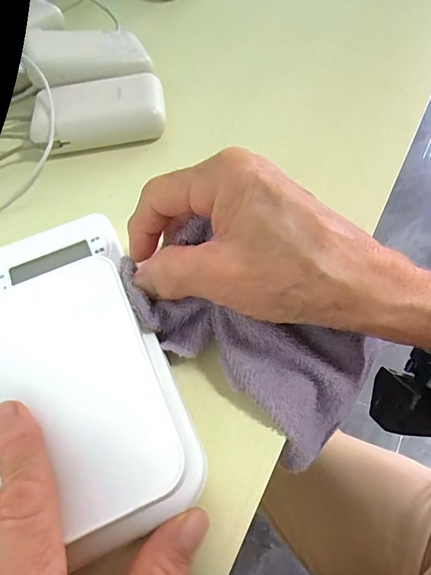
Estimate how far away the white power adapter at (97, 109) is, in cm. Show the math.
Opposite edges: (30, 125), (165, 104)
Actual span ~ 10.8 cm
Span in pixels = sqrt((165 - 30)**2 + (125 - 104)**2) = 137 px
Focal length ~ 400 px
Distance = focal length * actual span / span in pixels = 400 * 10.8 / 137 = 31.5 cm
